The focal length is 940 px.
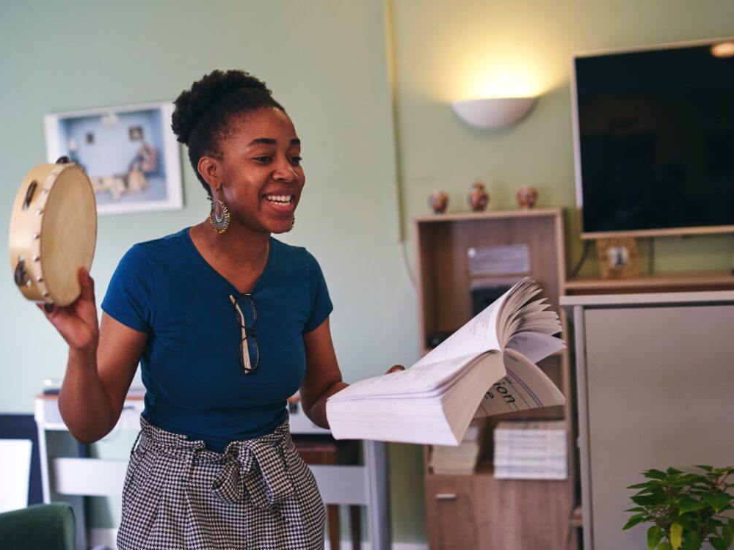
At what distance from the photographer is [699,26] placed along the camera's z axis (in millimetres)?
3461

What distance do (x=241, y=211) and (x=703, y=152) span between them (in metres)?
2.39

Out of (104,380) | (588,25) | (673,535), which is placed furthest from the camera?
(588,25)

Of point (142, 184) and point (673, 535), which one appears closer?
point (673, 535)

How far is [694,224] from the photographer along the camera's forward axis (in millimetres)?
3388

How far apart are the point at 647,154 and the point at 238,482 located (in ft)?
8.03

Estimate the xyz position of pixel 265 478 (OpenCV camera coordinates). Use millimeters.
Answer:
(-154, 309, 1412)

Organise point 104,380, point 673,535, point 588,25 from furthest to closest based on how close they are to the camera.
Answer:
point 588,25 → point 673,535 → point 104,380

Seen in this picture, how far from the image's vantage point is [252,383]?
4.63 ft

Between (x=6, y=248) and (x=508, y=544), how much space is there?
254 cm

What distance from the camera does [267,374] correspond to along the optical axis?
1.43 metres

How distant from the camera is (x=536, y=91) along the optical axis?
3.62 meters

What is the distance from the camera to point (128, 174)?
397 cm

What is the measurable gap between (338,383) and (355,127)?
2276 millimetres

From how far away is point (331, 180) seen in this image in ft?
12.5

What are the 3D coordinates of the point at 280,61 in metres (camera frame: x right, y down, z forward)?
(-0.35, -0.88, 3.83)

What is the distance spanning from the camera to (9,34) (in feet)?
13.5

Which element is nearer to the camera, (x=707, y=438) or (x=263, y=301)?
(x=263, y=301)

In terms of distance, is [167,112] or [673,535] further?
[167,112]

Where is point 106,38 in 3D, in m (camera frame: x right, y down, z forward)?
(-1.13, -1.03, 4.00)

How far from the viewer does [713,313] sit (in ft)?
8.88

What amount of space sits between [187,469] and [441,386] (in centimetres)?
47

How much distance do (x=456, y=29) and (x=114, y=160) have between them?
5.04 ft
